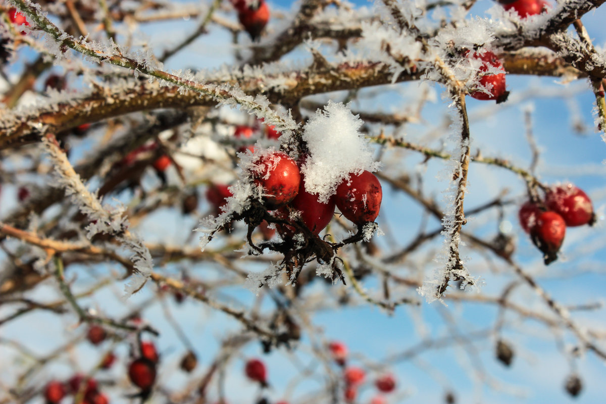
Q1. Looking at this picture, how long is the cluster of red berries located at (307, 203)? In inches, please. Answer in JSON.
A1. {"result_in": 1.4}

Q2. Compute the real length of the frost-covered stem located at (457, 199). In inches, please. Answer in JSON.
A2. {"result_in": 2.1}

